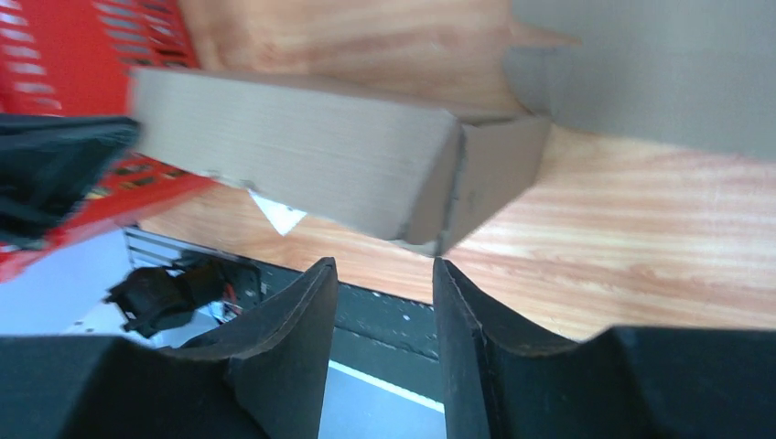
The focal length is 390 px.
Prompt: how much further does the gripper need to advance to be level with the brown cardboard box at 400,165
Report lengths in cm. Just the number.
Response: 4

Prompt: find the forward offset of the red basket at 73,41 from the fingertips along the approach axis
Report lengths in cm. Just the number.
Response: 31

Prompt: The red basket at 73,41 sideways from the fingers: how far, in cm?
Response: left: 31

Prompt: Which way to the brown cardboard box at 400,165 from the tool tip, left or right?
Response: right

